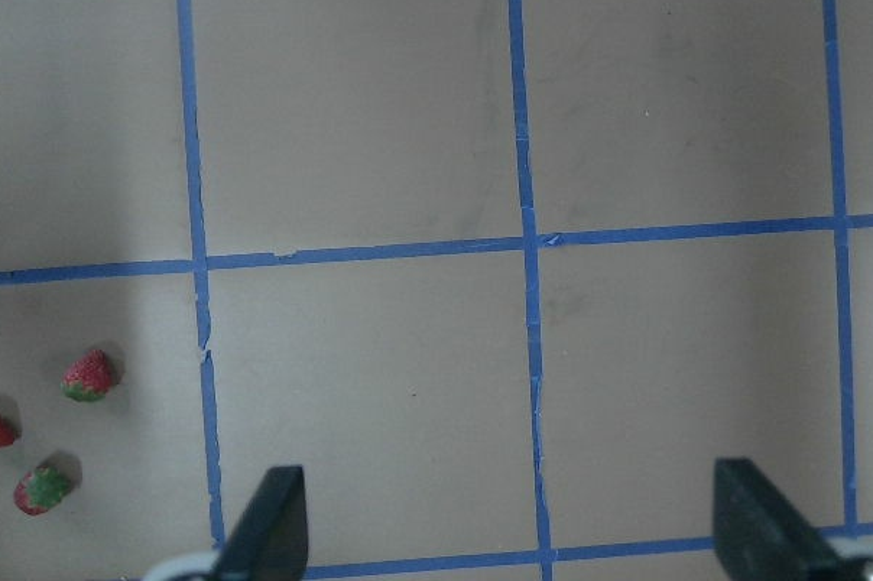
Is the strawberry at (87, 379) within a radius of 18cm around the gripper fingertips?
nope
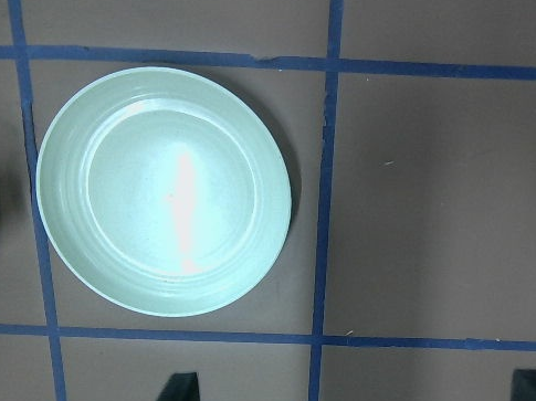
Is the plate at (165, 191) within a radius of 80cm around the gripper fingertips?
yep
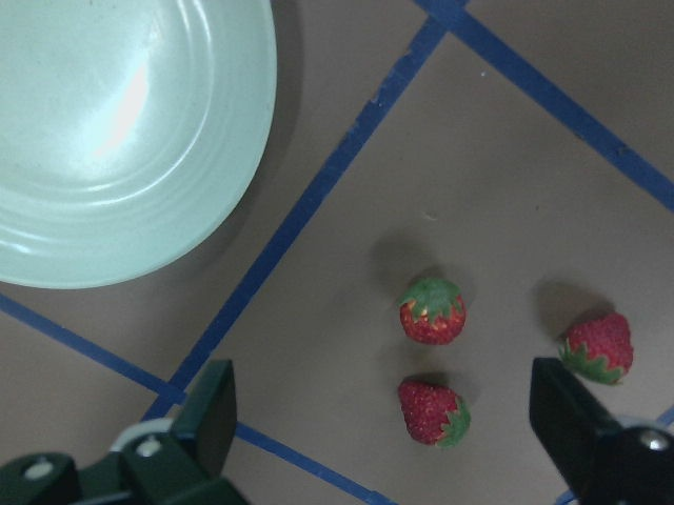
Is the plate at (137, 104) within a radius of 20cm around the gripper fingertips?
yep
